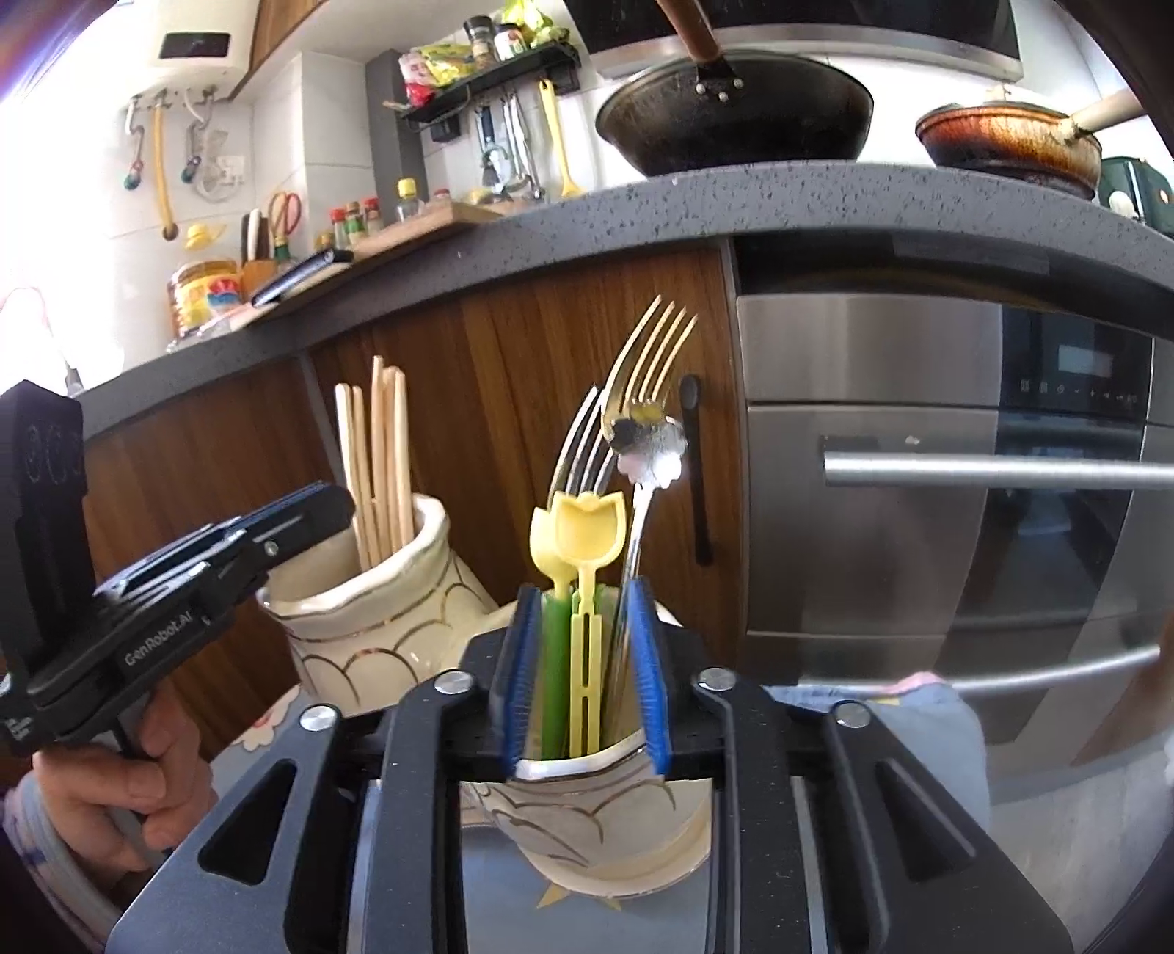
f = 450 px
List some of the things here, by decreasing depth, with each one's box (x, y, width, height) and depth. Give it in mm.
1. red scissors: [268, 191, 34, 70], 660 mm
2. wooden chopstick: [371, 355, 23, 206], 182 mm
3. wooden chopstick: [393, 368, 22, 177], 180 mm
4. wooden chopstick: [335, 383, 36, 189], 176 mm
5. yellow spatula: [551, 492, 76, 266], 151 mm
6. silver spoon: [602, 401, 86, 344], 143 mm
7. white ceramic utensil holder: [258, 494, 237, 223], 128 mm

